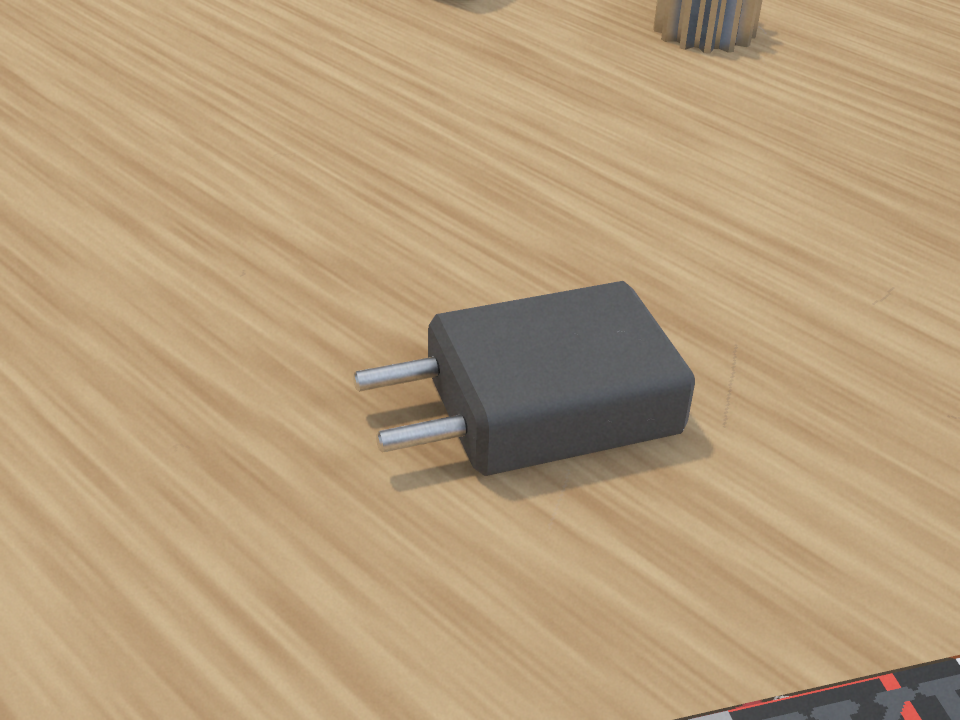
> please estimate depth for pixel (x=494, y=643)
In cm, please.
~21.4 centimeters
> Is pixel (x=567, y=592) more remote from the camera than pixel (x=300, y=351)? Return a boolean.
false
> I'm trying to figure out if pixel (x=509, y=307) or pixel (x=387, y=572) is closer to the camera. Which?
pixel (x=387, y=572)
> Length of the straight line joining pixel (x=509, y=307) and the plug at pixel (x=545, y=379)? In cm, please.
~2.4 centimeters
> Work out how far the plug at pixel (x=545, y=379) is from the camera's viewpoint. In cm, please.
~24.2 centimeters
